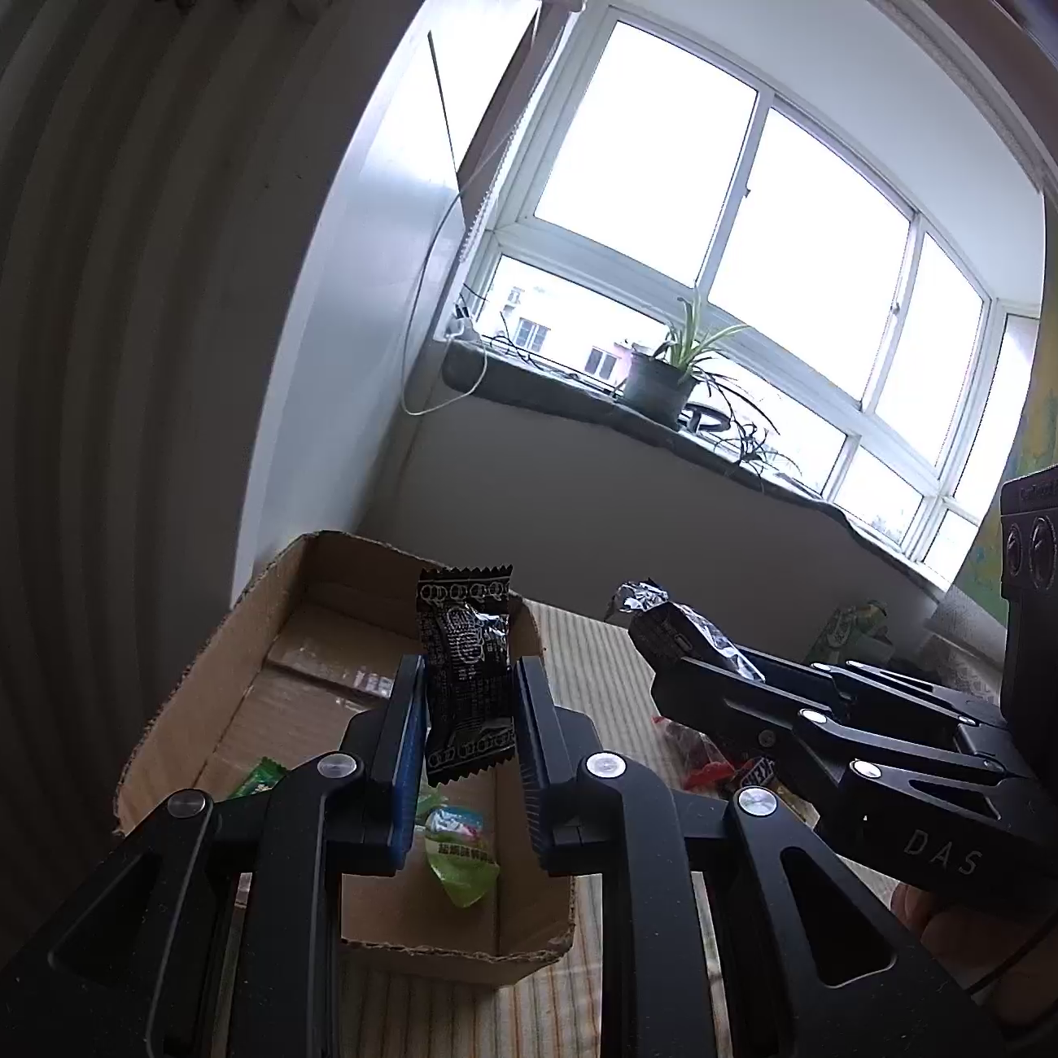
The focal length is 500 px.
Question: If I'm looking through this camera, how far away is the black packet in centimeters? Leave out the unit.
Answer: 11.1

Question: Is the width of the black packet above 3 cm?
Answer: Nope.

